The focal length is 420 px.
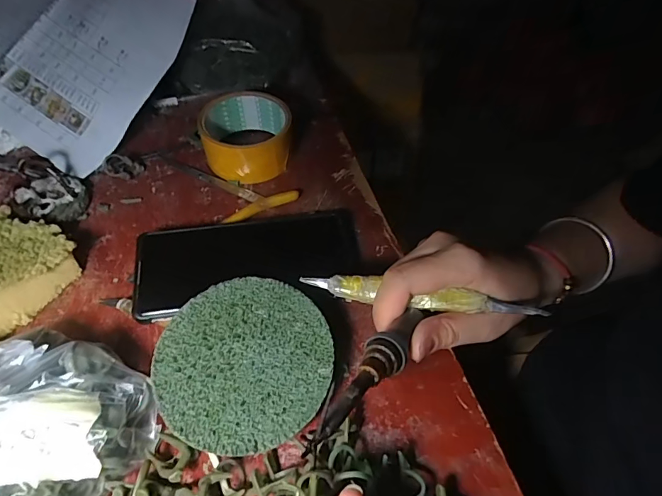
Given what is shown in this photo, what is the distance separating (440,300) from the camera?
10.34 inches

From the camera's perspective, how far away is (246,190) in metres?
0.40

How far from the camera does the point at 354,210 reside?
15.22 inches

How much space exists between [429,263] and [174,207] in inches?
9.78

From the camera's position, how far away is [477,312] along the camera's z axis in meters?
0.26

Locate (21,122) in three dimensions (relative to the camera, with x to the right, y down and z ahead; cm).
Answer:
(-30.7, -12.5, 41.9)

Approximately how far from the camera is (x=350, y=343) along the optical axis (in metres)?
0.30

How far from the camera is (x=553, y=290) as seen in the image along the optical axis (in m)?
0.30

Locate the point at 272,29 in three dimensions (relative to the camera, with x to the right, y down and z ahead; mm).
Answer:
(-74, -275, 531)

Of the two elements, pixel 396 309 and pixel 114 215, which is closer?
pixel 396 309

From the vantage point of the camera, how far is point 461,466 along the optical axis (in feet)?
0.82

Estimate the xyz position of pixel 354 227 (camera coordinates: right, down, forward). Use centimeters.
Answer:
(2.1, -1.8, 37.2)

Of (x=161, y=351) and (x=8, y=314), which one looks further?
(x=8, y=314)

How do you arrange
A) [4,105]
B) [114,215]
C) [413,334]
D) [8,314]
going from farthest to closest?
[4,105] → [114,215] → [8,314] → [413,334]

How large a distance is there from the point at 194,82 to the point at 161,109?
52 millimetres

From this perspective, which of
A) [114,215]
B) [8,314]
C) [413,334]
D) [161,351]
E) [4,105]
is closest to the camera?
[413,334]

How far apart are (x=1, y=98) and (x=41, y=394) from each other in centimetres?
35.3

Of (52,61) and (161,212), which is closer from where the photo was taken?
(161,212)

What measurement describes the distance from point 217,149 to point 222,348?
0.640 ft

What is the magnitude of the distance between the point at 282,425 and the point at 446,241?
0.492 ft

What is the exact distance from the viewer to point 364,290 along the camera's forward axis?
0.27 meters

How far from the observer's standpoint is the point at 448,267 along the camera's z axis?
9.93 inches

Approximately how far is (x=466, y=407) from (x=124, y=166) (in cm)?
37.2
